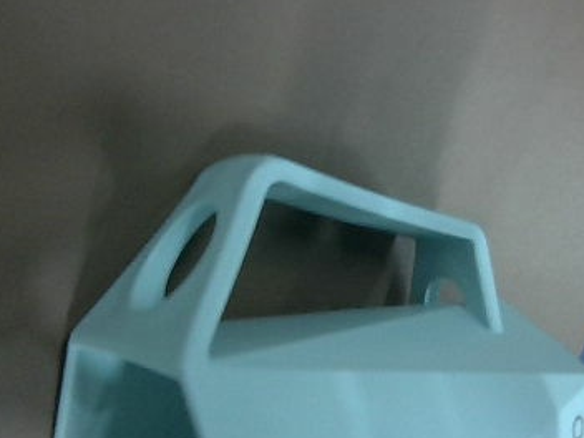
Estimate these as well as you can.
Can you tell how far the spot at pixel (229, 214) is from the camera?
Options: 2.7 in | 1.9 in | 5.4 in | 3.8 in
5.4 in
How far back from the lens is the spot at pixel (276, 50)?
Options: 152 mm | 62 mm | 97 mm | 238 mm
152 mm
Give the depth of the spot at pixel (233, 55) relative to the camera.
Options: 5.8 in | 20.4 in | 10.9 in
5.8 in
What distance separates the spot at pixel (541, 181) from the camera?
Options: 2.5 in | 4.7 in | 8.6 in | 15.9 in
8.6 in
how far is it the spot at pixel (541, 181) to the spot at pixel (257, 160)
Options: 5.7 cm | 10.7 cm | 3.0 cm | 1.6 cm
10.7 cm
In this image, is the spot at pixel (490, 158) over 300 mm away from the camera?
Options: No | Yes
No
